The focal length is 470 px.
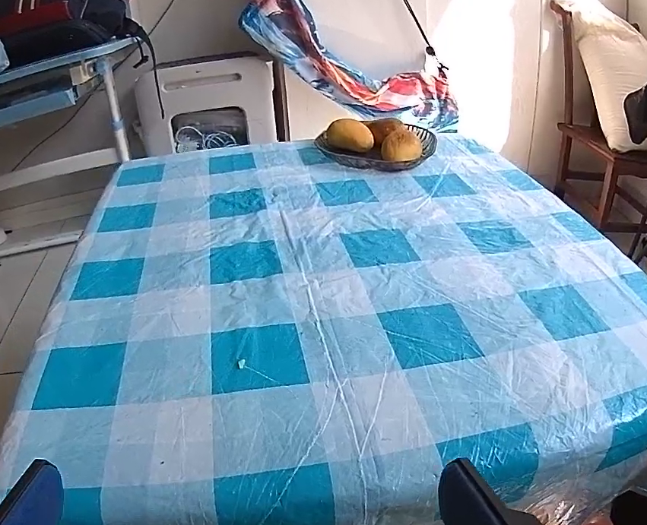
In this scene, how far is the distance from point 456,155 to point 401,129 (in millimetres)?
76

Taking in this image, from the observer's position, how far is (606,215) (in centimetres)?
119.7

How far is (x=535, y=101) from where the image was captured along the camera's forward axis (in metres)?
1.328

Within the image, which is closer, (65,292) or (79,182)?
(65,292)

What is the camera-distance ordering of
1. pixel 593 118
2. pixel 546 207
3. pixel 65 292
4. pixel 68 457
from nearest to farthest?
pixel 68 457, pixel 65 292, pixel 546 207, pixel 593 118

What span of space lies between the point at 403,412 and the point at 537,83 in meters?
1.403

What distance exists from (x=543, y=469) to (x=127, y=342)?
260mm

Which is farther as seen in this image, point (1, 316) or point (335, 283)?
point (1, 316)

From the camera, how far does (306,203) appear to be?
0.453 metres

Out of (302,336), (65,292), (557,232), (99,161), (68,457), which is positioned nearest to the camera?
(68,457)

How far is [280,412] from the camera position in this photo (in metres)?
0.232

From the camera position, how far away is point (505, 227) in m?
0.410

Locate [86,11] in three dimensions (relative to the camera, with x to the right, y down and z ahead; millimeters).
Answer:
(-466, -556, 800)

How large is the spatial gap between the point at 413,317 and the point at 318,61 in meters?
0.968

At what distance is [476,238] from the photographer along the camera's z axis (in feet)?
1.298

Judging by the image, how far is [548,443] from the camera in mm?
211

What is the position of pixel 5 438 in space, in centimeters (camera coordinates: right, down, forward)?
(-17.6, 9.4, 20.4)

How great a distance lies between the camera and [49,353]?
0.875ft

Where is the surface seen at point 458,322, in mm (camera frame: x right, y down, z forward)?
(90, 37, 298)

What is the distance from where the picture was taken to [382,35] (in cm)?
113.8

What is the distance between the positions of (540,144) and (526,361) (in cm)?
137.1

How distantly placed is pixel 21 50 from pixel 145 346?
2.915 feet

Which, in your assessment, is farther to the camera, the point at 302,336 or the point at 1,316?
the point at 1,316
